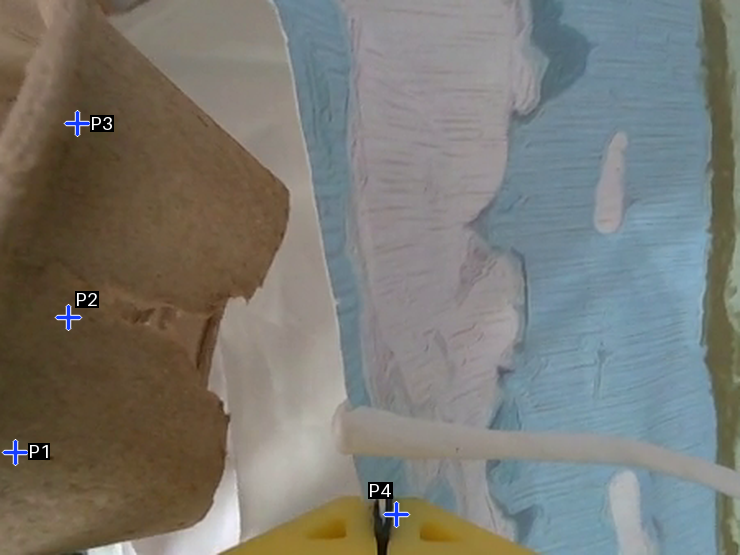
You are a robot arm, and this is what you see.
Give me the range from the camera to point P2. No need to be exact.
8 cm

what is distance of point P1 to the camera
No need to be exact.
7 cm

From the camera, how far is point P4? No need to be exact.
8 cm

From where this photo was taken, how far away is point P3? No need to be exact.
8 cm

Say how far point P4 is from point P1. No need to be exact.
5 cm

